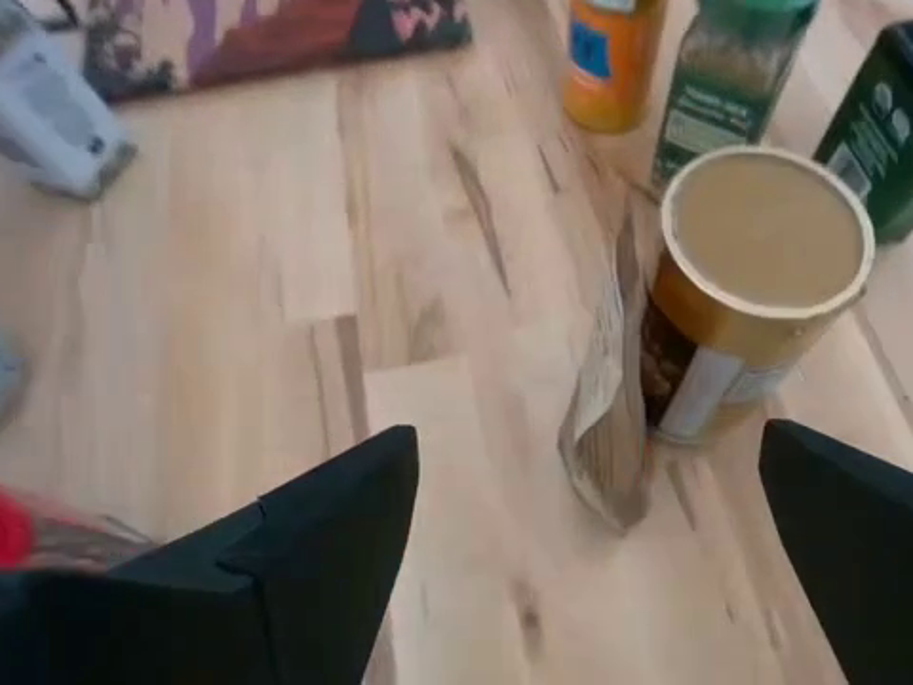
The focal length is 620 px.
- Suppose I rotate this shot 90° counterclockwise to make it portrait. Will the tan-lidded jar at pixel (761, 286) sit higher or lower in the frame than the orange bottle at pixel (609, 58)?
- Higher
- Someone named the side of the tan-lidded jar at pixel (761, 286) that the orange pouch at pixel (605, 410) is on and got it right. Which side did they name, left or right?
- Left
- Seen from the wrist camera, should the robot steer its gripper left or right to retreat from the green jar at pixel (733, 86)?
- Left
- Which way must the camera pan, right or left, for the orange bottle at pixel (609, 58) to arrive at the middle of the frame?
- Right
